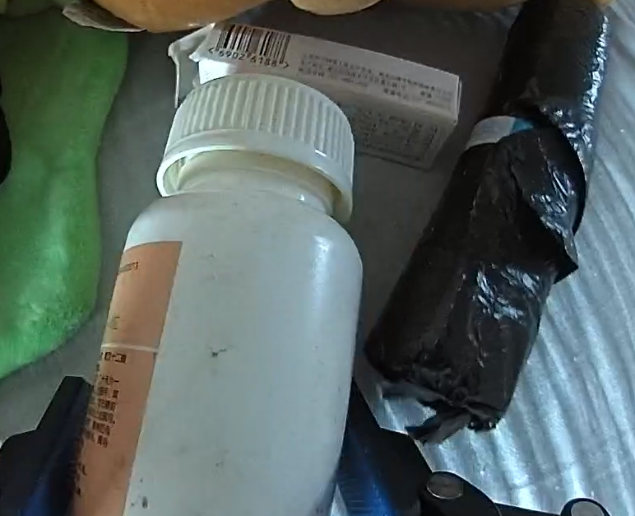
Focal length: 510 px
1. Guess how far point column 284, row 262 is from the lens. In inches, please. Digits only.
3.4
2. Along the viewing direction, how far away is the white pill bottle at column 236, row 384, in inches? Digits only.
3.1
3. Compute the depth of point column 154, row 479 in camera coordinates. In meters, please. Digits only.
0.073
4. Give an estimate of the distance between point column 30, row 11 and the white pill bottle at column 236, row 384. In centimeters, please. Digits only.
14.9
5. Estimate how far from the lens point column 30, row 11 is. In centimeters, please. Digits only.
14.0
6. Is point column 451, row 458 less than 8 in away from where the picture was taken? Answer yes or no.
Yes
